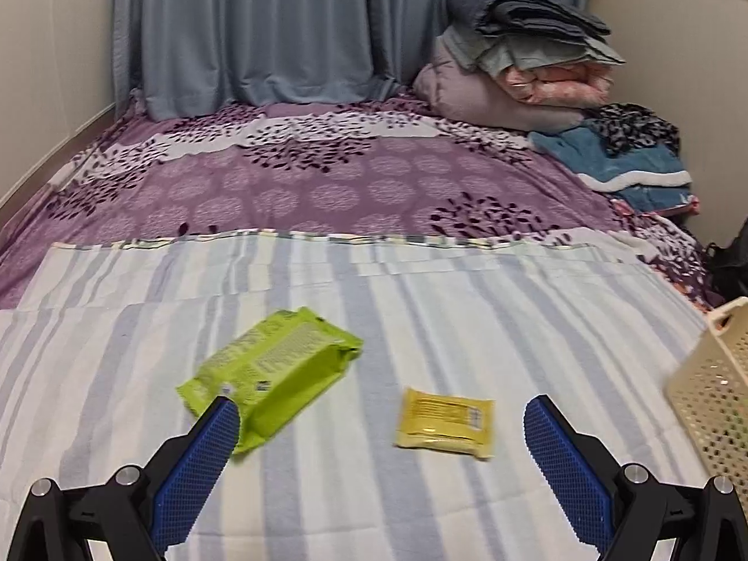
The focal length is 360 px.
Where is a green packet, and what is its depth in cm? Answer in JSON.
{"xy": [277, 366], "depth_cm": 26.1}
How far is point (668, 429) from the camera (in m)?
0.259
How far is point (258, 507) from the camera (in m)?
0.210
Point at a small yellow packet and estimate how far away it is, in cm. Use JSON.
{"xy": [445, 423], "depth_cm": 26.1}
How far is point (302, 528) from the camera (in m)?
0.203
